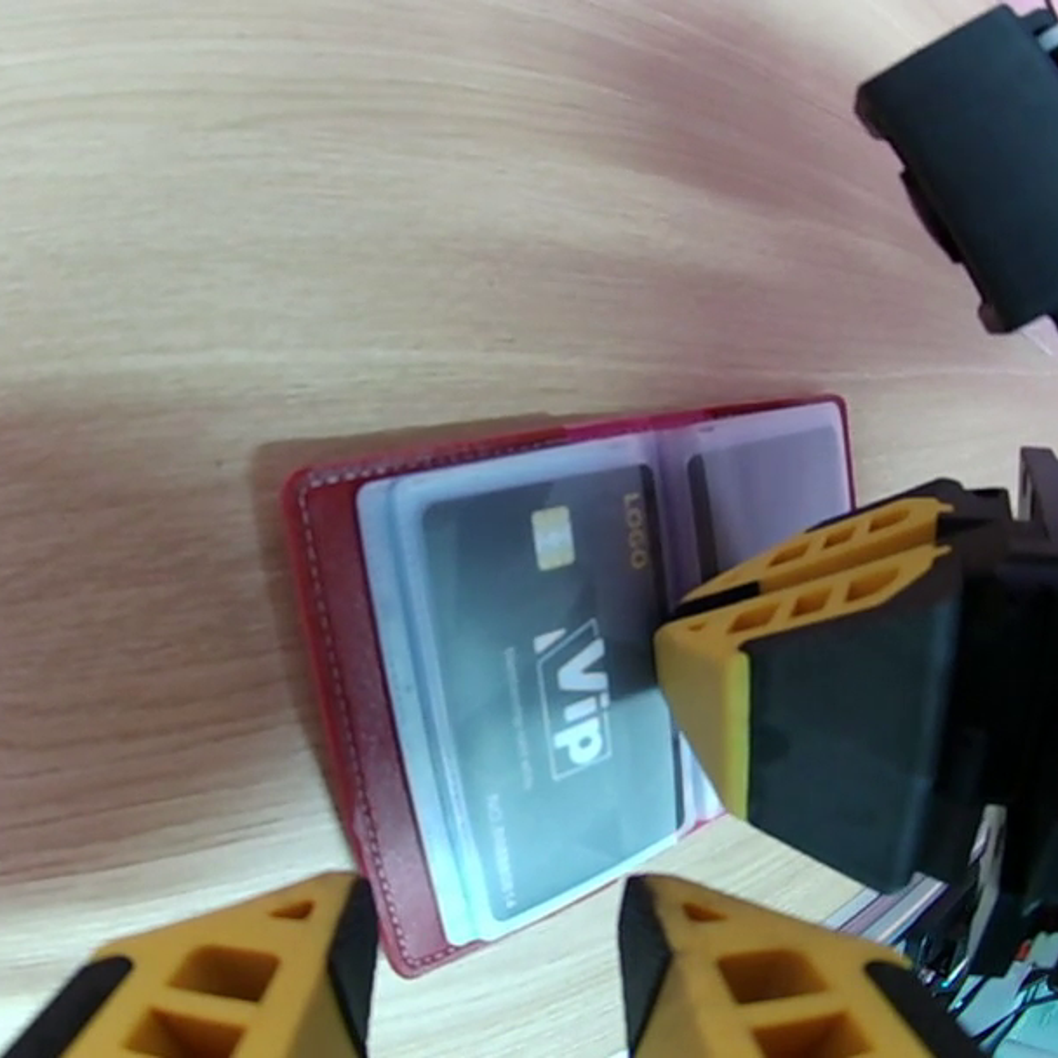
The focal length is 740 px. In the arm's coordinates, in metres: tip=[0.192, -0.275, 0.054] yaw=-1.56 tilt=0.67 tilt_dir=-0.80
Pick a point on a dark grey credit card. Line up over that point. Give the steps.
Dark grey credit card: pixel (549, 679)
Where the gripper would land: (385, 808)
Offset right in the image: about 0.033 m
Offset up in the image: about 0.021 m
Image right, in the arm's axes = (cos(yaw), sin(yaw)) = (cos(-1.56), sin(-1.56)) = (0.011, -1.000)
Image up, in the arm's axes = (-sin(yaw), cos(yaw)) = (1.000, 0.011)
Move = offset right * image right + offset up * image up = 0.033 * (0.011, -1.000) + 0.021 * (1.000, 0.011) = (0.021, -0.033) m
New position = tip + move = (0.192, -0.275) + (0.021, -0.033) = (0.213, -0.308) m
Length of the move = sqrt(0.021^2 + (-0.033)^2) = 0.039 m
Already lined up (within 0.02 m)? 0.039 >= 0.02, so no
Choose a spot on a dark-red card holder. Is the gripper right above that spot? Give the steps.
Dark-red card holder: pixel (326, 696)
Where the gripper would land: (385, 808)
Offset right in the image: about -0.010 m
Offset up in the image: about 0.022 m
Image right, in the arm's axes = (cos(yaw), sin(yaw)) = (cos(-1.56), sin(-1.56)) = (0.011, -1.000)
Image up, in the arm's axes = (-sin(yaw), cos(yaw)) = (1.000, 0.011)
Move = offset right * image right + offset up * image up = -0.010 * (0.011, -1.000) + 0.022 * (1.000, 0.011) = (0.022, 0.010) m
New position = tip + move = (0.192, -0.275) + (0.022, 0.010) = (0.214, -0.265) m
Length of the move = sqrt(0.022^2 + 0.010^2) = 0.024 m
Lined up (within 0.02 m)? 0.024 >= 0.02, so no
